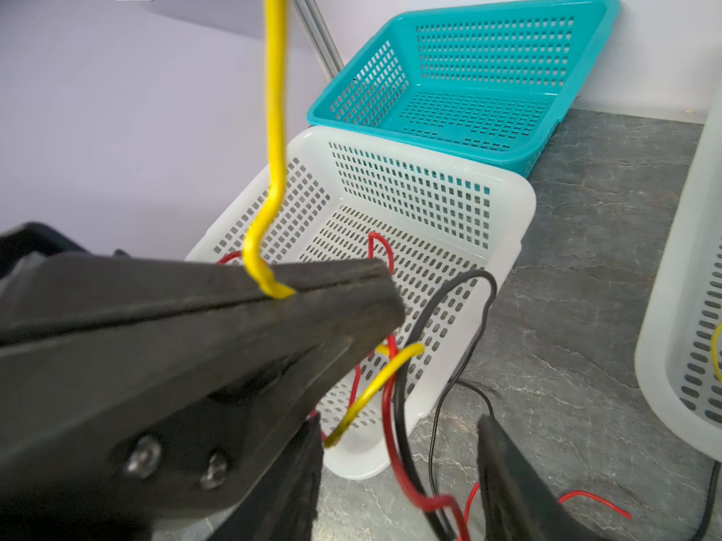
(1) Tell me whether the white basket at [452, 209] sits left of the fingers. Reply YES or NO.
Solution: NO
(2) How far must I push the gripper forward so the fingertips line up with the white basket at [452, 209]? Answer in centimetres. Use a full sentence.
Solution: In the pointing direction, the distance still to close between the jaws and the white basket at [452, 209] is 26.6 cm.
